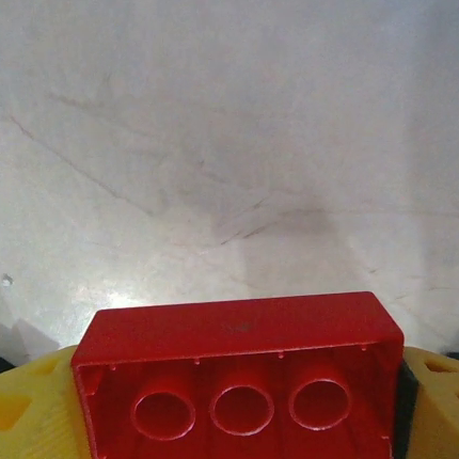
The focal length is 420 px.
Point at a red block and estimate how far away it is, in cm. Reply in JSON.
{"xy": [259, 383], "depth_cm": 8.0}
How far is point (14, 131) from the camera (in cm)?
14.7
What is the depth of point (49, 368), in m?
0.08
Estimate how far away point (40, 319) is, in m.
0.16
